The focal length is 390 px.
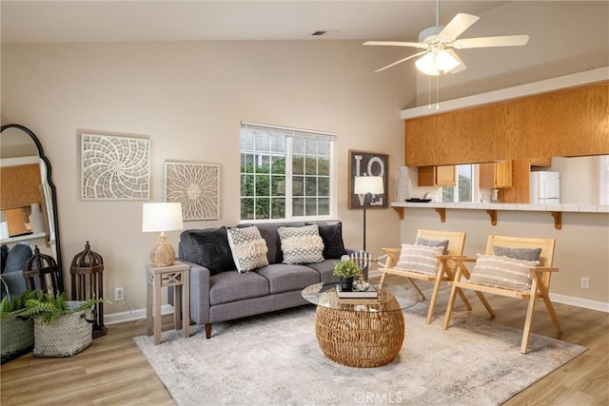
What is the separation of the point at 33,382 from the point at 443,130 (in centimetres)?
533

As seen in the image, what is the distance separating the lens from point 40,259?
318 cm

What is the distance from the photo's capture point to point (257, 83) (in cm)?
458

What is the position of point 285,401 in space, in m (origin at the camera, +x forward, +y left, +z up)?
(2.27, 0.11, -1.15)

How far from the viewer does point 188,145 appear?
13.5 ft

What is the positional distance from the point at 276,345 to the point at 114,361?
1.18 meters

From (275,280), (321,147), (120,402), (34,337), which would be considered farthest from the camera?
(321,147)

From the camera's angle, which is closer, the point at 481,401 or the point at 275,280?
the point at 481,401

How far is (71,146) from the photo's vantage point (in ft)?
11.4

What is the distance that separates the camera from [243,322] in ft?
12.0

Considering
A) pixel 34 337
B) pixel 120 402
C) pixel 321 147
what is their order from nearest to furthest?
pixel 120 402 → pixel 34 337 → pixel 321 147

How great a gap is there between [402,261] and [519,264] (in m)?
1.13

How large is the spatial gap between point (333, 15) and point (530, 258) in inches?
121

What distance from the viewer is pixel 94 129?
358cm

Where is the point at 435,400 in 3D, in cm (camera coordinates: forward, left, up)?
(229, -76, -115)

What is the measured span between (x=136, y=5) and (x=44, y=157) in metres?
1.49

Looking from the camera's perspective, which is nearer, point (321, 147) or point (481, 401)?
point (481, 401)

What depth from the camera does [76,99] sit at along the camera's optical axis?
3.49m

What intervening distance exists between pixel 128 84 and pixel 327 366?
122 inches

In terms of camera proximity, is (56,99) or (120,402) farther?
(56,99)

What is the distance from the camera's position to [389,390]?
93.8 inches

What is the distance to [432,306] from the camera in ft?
12.0

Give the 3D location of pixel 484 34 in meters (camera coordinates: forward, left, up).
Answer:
(5.40, -2.48, 2.32)
